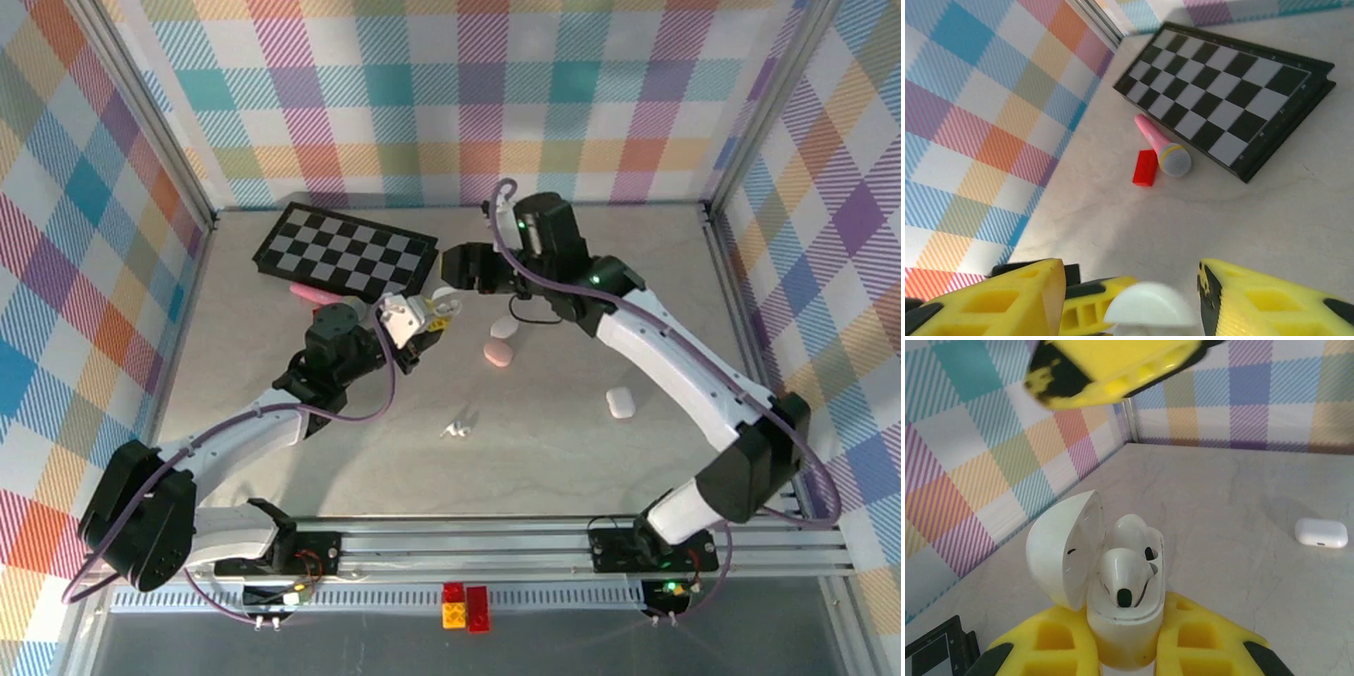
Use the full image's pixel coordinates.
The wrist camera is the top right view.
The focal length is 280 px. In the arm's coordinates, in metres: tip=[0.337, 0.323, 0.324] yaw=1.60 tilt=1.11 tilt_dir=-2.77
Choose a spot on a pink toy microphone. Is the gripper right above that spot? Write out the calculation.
Pink toy microphone: at (1161, 147)
Going straight down, the gripper lands at: (1284, 314)
Offset right in the image ≈ -0.111 m
Offset up in the image ≈ 0.250 m
Image right, in the arm's axes = (cos(yaw), sin(yaw)) = (cos(1.60), sin(1.60)) = (-0.029, 1.000)
Image up, in the arm's axes = (-sin(yaw), cos(yaw)) = (-1.000, -0.029)
Move = offset right × image right + offset up × image up = -0.111 × (-0.029, 1.000) + 0.250 × (-1.000, -0.029) = (-0.247, -0.118) m
Goal = tip + move = (0.337, 0.323) + (-0.247, -0.118) = (0.090, 0.205) m
Distance to move = √((-0.247)² + (-0.118)²) = 0.274 m
Lined up (within 0.02 m)? 0.274 ≥ 0.02, so no
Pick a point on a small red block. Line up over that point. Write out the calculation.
Small red block: at (1145, 168)
Going straight down, the gripper lands at: (1284, 314)
Offset right in the image ≈ -0.154 m
Offset up in the image ≈ 0.235 m
Image right, in the arm's axes = (cos(yaw), sin(yaw)) = (cos(1.60), sin(1.60)) = (-0.029, 1.000)
Image up, in the arm's axes = (-sin(yaw), cos(yaw)) = (-1.000, -0.029)
Move = offset right × image right + offset up × image up = -0.154 × (-0.029, 1.000) + 0.235 × (-1.000, -0.029) = (-0.231, -0.161) m
Goal = tip + move = (0.337, 0.323) + (-0.231, -0.161) = (0.106, 0.162) m
Distance to move = √((-0.231)² + (-0.161)²) = 0.282 m
Lined up to begin with (within 0.02 m)? 0.282 ≥ 0.02, so no
